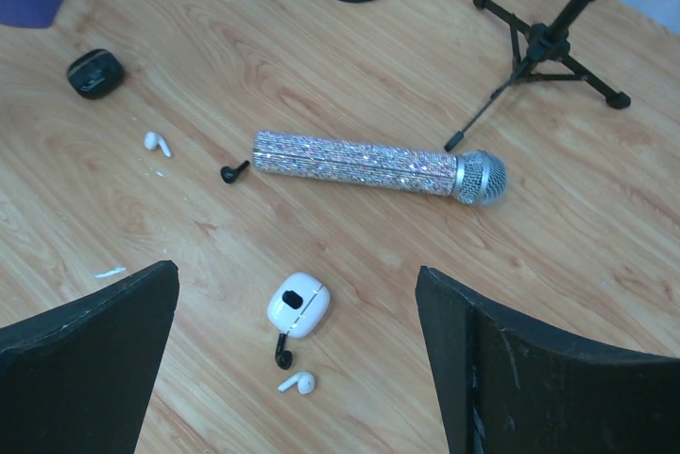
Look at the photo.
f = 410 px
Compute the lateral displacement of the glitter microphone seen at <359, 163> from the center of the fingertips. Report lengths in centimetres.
right 5 centimetres

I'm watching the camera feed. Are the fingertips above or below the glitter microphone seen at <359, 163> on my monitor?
below

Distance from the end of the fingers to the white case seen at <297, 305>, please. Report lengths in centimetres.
20 centimetres

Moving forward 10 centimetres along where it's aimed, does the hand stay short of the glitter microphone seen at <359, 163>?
yes

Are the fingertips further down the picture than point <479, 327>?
no

